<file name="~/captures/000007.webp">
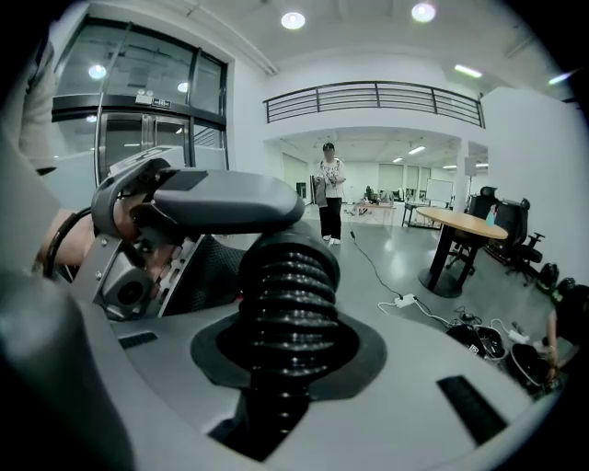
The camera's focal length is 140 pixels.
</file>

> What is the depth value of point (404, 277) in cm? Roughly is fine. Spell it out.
One hundred thirty-two centimetres.
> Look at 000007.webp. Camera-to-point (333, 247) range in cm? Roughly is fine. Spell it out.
Two hundred twenty-two centimetres.
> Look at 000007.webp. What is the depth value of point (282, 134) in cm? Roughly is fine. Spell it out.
Three hundred fifty-one centimetres.
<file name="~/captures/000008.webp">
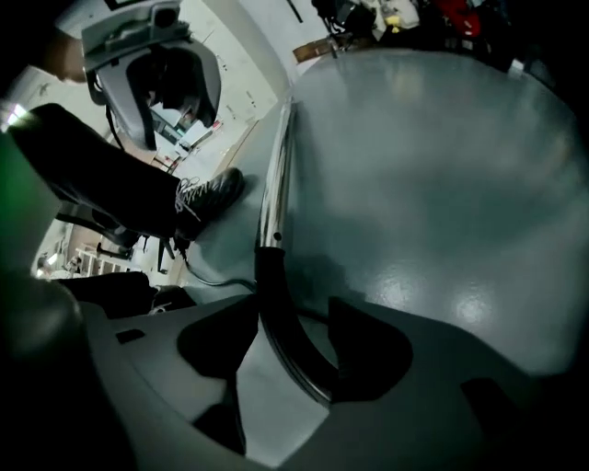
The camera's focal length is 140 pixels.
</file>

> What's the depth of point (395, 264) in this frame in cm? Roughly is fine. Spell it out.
Thirteen centimetres.
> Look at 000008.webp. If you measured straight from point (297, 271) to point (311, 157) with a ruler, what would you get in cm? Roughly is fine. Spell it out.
Twenty-one centimetres.
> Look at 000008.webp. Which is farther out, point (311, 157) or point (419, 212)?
Point (311, 157).
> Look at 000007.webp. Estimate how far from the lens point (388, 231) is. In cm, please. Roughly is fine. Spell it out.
Two hundred seventy-nine centimetres.
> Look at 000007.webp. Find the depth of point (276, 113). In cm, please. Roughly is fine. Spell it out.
Three hundred forty-six centimetres.
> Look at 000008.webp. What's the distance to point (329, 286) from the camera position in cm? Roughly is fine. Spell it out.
Sixteen centimetres.
